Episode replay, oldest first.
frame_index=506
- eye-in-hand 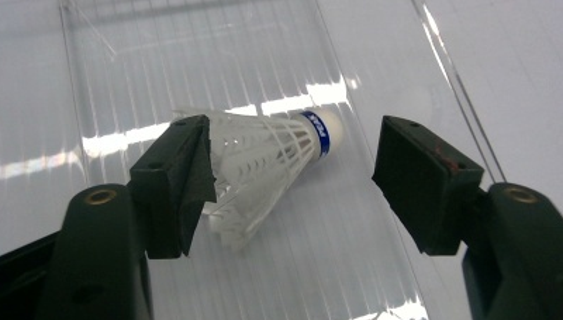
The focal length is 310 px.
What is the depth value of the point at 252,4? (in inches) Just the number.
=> 8
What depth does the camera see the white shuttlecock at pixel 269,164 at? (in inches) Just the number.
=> 6
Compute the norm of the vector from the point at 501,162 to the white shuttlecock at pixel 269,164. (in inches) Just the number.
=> 6
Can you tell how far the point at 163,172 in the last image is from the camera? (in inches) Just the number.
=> 3
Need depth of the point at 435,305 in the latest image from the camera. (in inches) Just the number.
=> 6
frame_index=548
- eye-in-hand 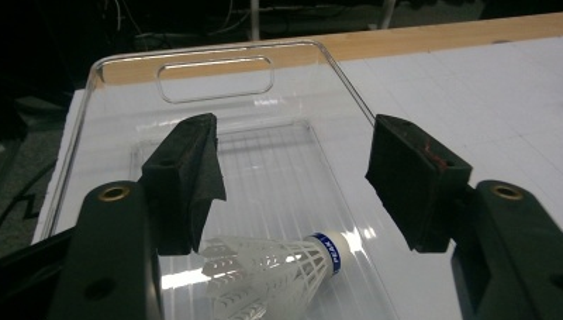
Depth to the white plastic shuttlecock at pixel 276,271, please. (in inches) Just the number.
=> 6
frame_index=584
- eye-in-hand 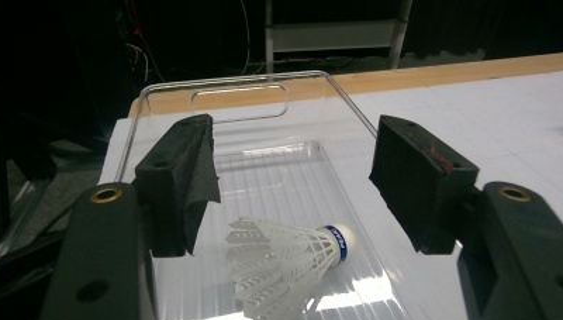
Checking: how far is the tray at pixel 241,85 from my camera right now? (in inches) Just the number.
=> 10
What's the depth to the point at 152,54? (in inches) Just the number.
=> 63
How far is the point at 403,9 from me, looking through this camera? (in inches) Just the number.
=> 63
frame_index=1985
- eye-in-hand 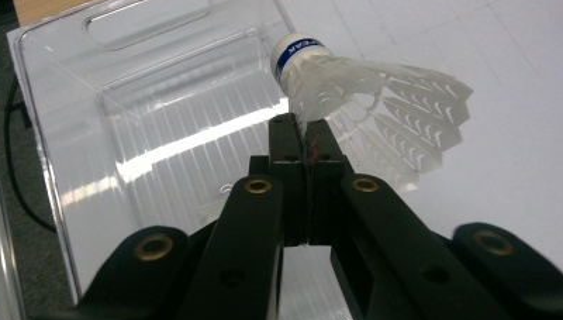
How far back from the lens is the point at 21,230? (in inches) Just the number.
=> 36
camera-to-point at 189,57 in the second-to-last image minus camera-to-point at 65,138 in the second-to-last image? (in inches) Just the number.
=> 14
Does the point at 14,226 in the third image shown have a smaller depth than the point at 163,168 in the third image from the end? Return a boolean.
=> False
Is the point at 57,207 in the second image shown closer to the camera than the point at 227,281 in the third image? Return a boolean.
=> True
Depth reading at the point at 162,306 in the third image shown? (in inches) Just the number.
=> 7
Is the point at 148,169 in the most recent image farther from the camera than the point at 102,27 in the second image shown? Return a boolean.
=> False
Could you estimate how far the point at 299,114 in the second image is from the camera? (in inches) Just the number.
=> 11
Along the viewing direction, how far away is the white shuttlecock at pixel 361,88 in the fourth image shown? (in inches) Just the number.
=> 4
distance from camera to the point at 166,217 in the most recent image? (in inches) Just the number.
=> 9
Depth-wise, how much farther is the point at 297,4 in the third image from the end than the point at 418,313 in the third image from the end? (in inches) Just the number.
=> 61
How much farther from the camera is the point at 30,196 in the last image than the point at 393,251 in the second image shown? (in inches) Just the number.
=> 28
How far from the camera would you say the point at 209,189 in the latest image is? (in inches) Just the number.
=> 9
